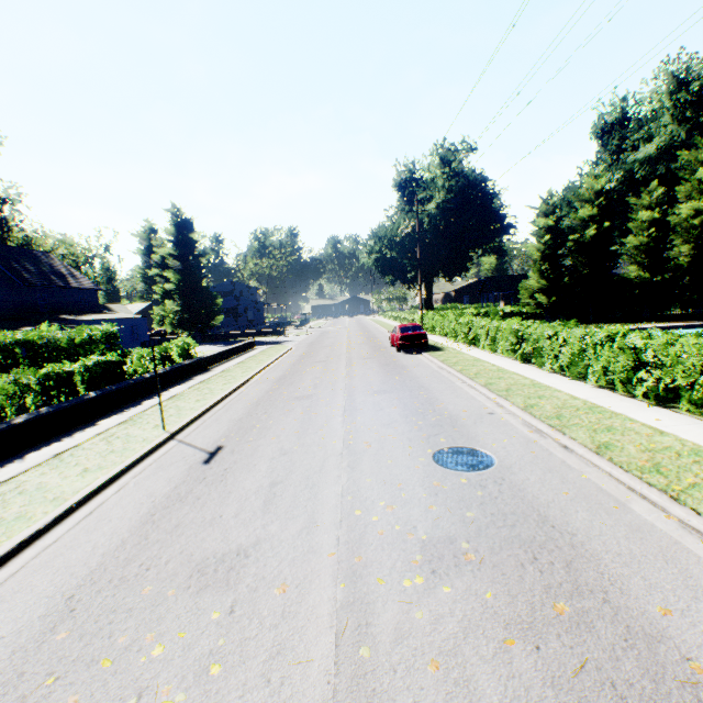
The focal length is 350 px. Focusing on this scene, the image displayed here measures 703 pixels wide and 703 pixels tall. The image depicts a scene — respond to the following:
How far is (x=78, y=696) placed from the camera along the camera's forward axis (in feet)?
9.34

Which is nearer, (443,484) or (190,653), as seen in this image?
(190,653)

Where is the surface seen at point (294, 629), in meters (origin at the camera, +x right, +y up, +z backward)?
(-0.53, -2.63, -3.32)

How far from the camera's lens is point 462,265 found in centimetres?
4959

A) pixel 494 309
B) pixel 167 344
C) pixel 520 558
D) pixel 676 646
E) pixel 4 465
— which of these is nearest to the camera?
pixel 676 646

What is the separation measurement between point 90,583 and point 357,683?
3.35m

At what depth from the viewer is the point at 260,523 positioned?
5031 mm

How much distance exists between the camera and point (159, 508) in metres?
5.65

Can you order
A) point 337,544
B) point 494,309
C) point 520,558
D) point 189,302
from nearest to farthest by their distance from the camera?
point 520,558
point 337,544
point 494,309
point 189,302

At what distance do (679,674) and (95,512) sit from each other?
7294 mm

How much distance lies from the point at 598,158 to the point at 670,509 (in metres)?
58.9

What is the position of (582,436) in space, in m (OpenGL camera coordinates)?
(4.62, -1.70, -7.03)

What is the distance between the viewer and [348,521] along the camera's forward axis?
494cm

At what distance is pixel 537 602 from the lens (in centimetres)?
344

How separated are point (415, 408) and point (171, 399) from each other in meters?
8.80

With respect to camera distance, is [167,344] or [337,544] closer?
[337,544]

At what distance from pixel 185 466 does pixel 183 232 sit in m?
40.3

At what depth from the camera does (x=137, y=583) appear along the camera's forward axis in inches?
159

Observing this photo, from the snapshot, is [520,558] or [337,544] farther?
[337,544]

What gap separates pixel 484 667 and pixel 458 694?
13.1 inches

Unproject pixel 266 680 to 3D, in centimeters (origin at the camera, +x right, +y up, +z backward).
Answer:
(-70, -269, -288)

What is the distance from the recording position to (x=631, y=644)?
2977 millimetres

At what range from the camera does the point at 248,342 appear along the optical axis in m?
28.2
